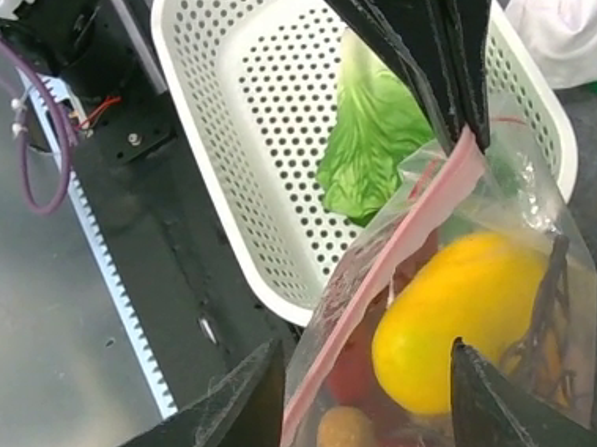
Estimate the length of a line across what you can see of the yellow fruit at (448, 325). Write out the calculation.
True size ≈ 7.7 cm
Edge pixels: (386, 390), (526, 247)
Apparent size = √((526 − 386)² + (390 − 247)²) = 200 px
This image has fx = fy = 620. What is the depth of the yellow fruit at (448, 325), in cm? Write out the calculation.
Distance from the camera = focal length × true size / apparent size = 620 × 7.7 / 200 = 23.9 cm
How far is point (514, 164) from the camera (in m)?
0.227
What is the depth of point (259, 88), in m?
0.556
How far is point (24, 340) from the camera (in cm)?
54.2
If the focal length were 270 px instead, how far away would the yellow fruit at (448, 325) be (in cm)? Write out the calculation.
Distance from the camera = focal length × true size / apparent size = 270 × 7.7 / 200 = 10.4 cm
